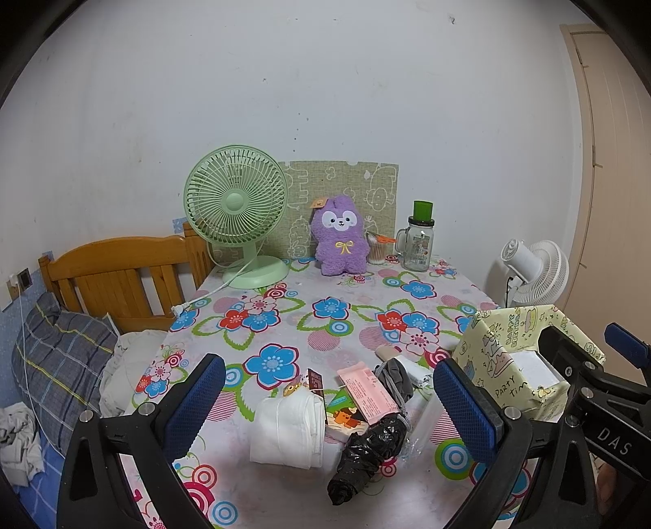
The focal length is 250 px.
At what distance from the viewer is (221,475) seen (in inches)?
7.50

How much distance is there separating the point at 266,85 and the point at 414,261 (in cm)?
64.0

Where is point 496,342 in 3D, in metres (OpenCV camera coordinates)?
(0.193, 0.067, 0.235)

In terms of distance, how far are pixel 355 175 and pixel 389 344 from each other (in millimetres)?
490

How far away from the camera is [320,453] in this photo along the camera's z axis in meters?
0.185

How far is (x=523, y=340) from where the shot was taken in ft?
1.026

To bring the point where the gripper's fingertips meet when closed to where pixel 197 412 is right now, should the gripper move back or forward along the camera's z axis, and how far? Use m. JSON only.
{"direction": "back", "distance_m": 0.055}

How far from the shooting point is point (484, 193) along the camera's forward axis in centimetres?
71.2

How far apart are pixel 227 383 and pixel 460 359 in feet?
1.092

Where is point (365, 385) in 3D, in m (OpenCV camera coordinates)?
(0.044, 0.119, 0.279)

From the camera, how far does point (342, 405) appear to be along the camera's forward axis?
10.39 inches

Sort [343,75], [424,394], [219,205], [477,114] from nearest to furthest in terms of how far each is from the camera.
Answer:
[424,394] → [219,205] → [343,75] → [477,114]

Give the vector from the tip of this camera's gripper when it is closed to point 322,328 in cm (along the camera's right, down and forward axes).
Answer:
(-1.1, 4.2, 30.5)

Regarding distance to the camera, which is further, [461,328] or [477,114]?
[477,114]

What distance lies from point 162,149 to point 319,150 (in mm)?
472

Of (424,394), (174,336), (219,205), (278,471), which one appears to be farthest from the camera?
(219,205)

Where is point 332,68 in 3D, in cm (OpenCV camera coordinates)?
(1.1, -60.3, 50.6)

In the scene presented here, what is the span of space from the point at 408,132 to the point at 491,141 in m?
0.335

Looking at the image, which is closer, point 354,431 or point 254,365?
point 354,431

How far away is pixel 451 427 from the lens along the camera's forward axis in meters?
0.243

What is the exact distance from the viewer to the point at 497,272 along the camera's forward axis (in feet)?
2.828

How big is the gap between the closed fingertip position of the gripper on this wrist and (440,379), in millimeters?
60

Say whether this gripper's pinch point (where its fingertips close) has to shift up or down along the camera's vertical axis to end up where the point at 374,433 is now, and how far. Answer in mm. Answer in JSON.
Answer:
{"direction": "down", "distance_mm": 107}

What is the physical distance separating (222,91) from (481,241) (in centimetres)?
98.4

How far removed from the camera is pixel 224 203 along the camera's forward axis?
43.4 centimetres

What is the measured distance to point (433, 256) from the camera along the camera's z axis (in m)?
0.756

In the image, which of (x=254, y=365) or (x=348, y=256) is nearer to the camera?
(x=254, y=365)
